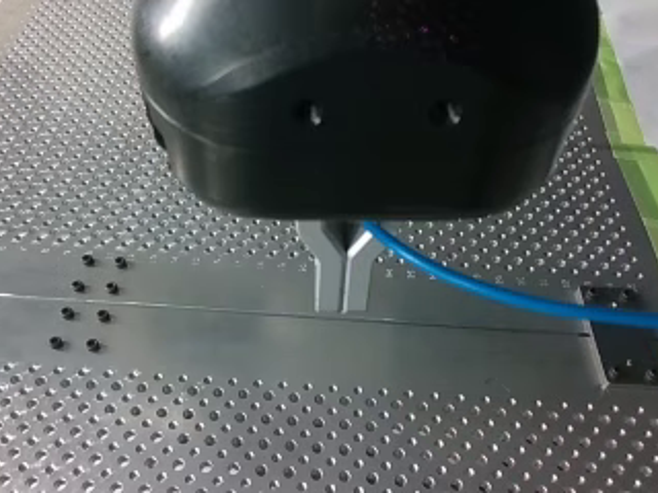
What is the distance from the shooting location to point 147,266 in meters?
0.56

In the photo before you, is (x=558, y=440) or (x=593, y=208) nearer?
(x=558, y=440)

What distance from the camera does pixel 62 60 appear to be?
77.9cm

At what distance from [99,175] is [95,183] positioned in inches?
0.50

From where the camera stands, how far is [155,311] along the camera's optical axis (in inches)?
20.93

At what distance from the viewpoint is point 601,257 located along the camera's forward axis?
0.61 m

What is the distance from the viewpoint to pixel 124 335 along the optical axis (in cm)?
51.2

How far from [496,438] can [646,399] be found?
5.14 inches

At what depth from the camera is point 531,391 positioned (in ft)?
1.65

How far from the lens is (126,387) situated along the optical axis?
18.92 inches

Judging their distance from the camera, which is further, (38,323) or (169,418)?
(38,323)

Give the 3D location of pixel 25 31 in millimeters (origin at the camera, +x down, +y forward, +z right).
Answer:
(-285, 821, -402)

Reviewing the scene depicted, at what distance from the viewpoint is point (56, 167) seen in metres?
0.65

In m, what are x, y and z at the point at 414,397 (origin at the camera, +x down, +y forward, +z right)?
(0.119, 0.492, 0.067)

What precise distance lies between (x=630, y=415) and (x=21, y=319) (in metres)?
0.50

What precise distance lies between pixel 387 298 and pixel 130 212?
265 mm

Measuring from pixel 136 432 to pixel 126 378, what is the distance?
0.158 feet

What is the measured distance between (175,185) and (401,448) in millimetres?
348

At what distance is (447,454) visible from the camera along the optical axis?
46.2 cm

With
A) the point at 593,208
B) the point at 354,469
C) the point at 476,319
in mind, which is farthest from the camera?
the point at 593,208

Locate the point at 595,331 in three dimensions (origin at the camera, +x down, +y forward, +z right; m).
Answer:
(0.073, 0.543, 0.225)

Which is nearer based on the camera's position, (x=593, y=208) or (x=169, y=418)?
(x=169, y=418)

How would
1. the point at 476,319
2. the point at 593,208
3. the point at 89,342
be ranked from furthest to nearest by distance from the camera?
the point at 593,208 > the point at 476,319 > the point at 89,342
